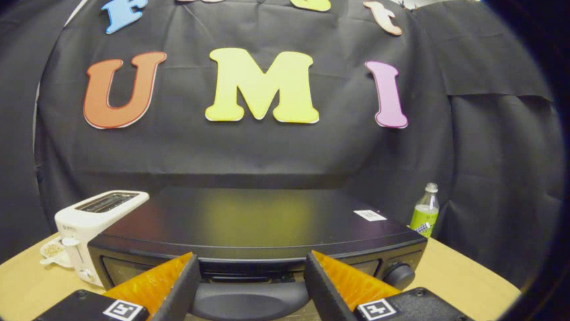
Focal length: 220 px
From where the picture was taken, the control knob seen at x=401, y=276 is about 0.155 meters away.
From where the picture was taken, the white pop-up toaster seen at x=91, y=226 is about 0.196 meters away.
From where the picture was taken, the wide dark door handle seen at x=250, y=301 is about 0.103 meters away.
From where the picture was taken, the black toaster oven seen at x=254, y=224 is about 0.204 meters away.
